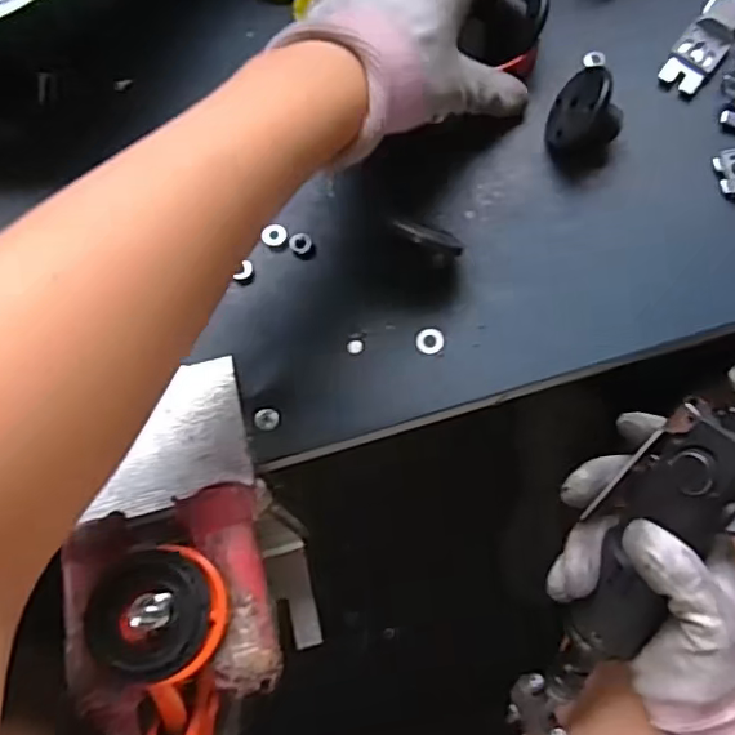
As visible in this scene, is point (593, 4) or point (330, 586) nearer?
point (593, 4)

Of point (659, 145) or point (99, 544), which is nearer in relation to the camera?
point (99, 544)

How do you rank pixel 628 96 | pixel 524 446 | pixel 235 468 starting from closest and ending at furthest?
pixel 235 468
pixel 628 96
pixel 524 446

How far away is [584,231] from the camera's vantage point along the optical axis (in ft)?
1.137

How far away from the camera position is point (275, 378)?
34.0 centimetres

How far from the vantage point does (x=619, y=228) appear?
0.345m

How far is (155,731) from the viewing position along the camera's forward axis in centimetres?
29.6

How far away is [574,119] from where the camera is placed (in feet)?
1.105

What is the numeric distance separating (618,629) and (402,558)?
48.5 centimetres

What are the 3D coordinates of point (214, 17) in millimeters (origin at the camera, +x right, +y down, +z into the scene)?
(-83, -196, 400)

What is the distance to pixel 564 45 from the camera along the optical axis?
1.231 ft

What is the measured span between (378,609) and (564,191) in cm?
57.5

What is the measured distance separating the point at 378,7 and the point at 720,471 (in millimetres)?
245

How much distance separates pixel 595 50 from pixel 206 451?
28.9 centimetres

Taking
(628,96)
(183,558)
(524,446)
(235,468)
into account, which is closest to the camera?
(183,558)

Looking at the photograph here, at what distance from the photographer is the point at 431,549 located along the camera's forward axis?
809 millimetres

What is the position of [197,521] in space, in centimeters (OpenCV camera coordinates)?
(-6.5, 6.0, 29.9)

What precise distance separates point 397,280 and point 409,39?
109mm

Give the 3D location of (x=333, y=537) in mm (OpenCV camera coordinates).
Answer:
(-32, 182, 803)

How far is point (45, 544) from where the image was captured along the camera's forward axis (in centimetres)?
23.3

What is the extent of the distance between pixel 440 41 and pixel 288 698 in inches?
26.44

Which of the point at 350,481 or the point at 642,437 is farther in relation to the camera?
the point at 350,481

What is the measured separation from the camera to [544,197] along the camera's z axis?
35.1 cm
